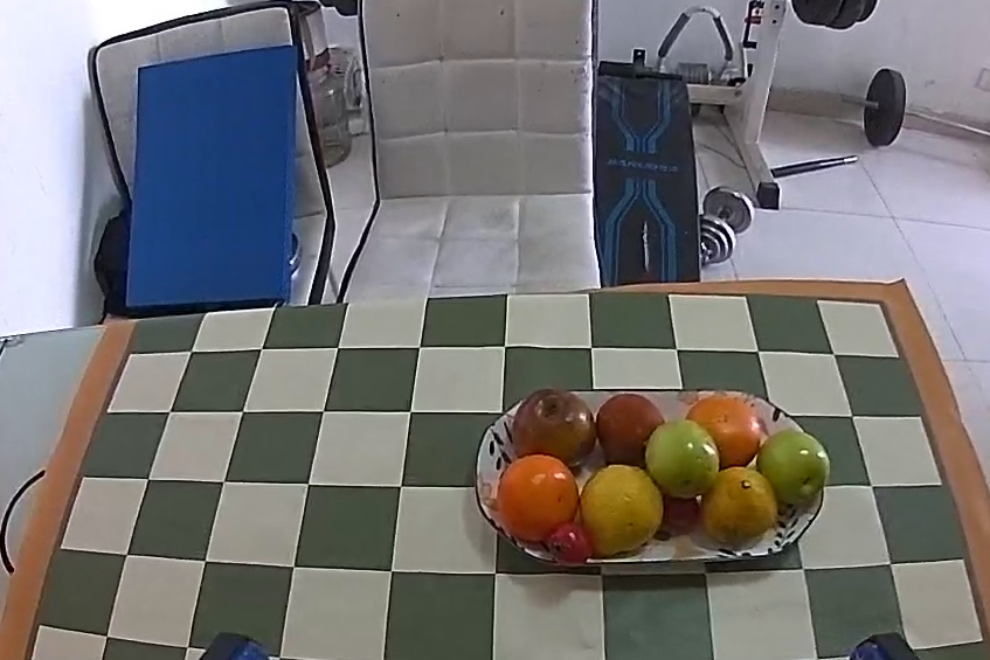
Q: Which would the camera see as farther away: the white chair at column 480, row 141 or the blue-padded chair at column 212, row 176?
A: The white chair.
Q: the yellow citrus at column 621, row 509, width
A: 5.9cm.
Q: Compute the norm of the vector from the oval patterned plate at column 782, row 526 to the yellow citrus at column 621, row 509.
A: 13.7cm.
